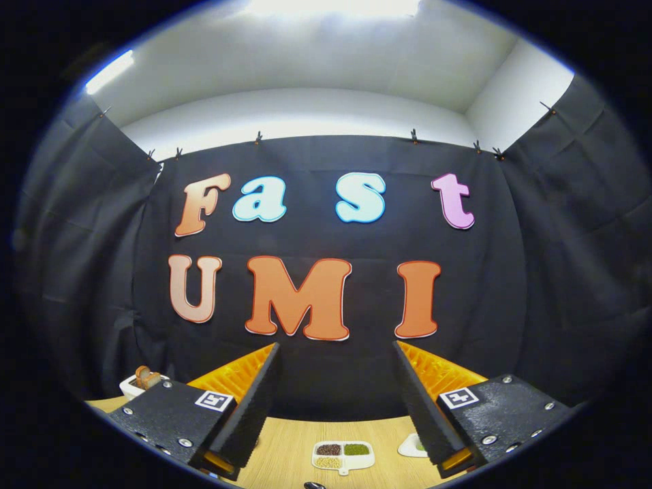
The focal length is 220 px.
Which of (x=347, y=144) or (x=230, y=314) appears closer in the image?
(x=230, y=314)

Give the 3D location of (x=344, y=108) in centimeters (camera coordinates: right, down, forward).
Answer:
(11.2, -110.1, 129.4)

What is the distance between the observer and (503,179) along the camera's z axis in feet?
2.37

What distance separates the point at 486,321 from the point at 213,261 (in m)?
1.00

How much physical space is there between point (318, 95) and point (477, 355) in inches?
79.54

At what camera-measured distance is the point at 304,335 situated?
632mm

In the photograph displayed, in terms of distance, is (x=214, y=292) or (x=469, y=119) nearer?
(x=214, y=292)

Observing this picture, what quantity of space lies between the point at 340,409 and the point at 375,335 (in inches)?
13.33

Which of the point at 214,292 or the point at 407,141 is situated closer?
the point at 214,292

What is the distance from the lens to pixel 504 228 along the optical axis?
657 mm

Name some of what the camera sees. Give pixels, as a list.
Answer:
- white container (131, 388)
- wooden table (287, 445)
- small white divided dish (343, 455)

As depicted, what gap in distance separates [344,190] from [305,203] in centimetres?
14.4

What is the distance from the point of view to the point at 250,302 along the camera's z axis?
681mm

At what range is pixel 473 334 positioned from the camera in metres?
0.58

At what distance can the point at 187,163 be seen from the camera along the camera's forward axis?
905 millimetres

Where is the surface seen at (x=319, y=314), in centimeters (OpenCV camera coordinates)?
(-2.2, 24.1, 64.5)

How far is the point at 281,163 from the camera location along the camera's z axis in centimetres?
82.6

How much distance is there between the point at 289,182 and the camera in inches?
31.05
